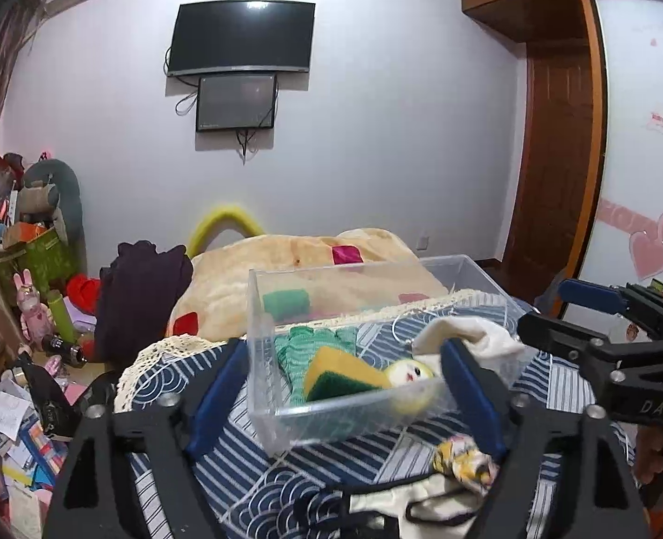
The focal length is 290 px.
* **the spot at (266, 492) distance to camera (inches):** 6.4
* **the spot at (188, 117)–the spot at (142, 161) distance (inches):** 13.0
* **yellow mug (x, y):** Not visible
